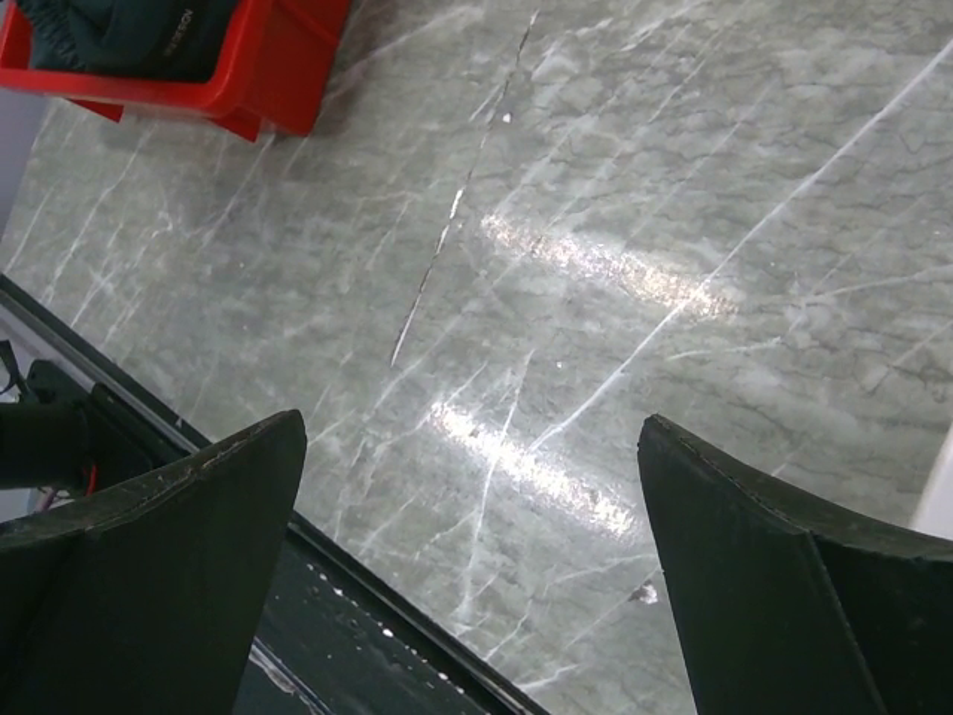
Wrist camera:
| distance from fingertips to the red bin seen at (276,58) (centimeters) | 29 |
